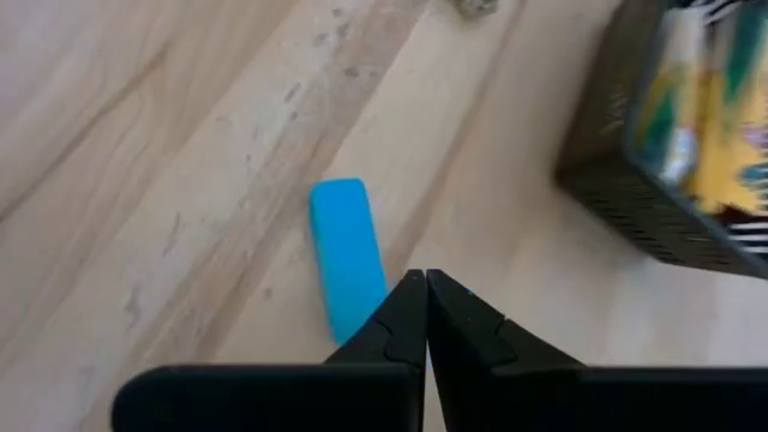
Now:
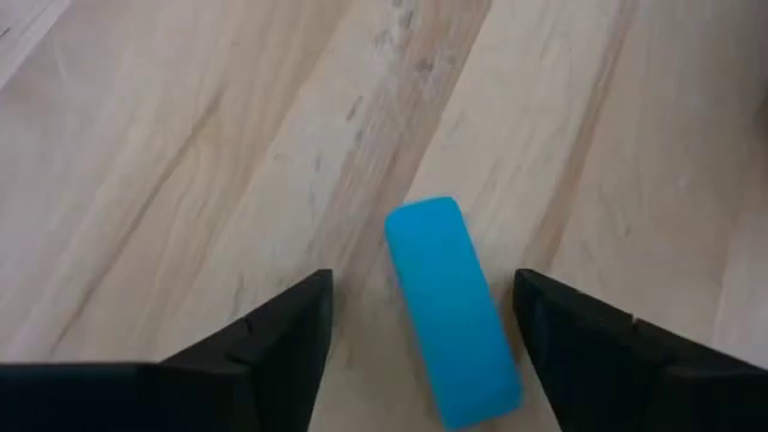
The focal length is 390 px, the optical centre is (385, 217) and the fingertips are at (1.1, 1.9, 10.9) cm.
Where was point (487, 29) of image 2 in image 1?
[401, 58]
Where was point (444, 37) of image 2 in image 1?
[369, 54]
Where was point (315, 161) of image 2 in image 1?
[253, 129]
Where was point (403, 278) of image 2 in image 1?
[319, 240]
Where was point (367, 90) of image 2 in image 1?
[305, 81]
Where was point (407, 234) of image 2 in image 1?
[327, 205]
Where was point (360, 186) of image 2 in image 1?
[290, 158]
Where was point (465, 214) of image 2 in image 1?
[369, 194]
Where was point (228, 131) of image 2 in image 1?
[173, 84]
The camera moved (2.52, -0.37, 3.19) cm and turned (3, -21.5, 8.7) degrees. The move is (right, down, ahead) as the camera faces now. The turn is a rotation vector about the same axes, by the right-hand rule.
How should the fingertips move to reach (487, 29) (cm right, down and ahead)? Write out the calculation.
Same point in image 1: (401, 58)
Lens distortion: small
Corrected for the turn = (401, 58) rotated by (-3, 21.5, -8.7) degrees = (529, 58)
Disparity in x = 529 - 487 = 42 px
Pixels from centre = 529 - 385 = 144 px
Depth = (focal length * move right - pixels from centre * move ahead) / disparity = (390 * 2.52 - 144 * 3.19) / 42 = (982.8 - 459.36) / 42 = 523.44 / 42 = 12.5 cm
Right of the camera = (x - centre x) * depth / focal length = (487 - 385) * 12.5 / 390 = 3.3 cm
Down from the camera = (y - centre y) * depth / focal length = (29 - 217) * 12.5 / 390 = -6.0 cm
From the fingertips = (right, down, depth) - fingertips = (3.3, -6.0, 12.5) - (1.1, 1.9, 10.9) = (2.2, -7.9, 1.6) cm
If I closed now, would that point be between the fingertips? no
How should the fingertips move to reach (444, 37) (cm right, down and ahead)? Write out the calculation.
Same point in image 1: (369, 54)
Lens distortion: small
Corrected for the turn = (369, 54) rotated by (-3, 21.5, -8.7) degrees = (494, 64)
Disparity in x = 494 - 444 = 50 px
Pixels from centre = 494 - 385 = 109 px
Depth = (focal length * move right - pixels from centre * move ahead) / disparity = (390 * 2.52 - 109 * 3.19) / 50 = (982.8 - 347.71) / 50 = 635.09 / 50 = 12.7 cm
Right of the camera = (x - centre x) * depth / focal length = (444 - 385) * 12.7 / 390 = 1.9 cm
Down from the camera = (y - centre y) * depth / focal length = (37 - 217) * 12.7 / 390 = -5.9 cm
From the fingertips = (right, down, depth) - fingertips = (1.9, -5.9, 12.7) - (1.1, 1.9, 10.9) = (0.8, -7.8, 1.8) cm
If I closed now, would that point be between the fingertips? no
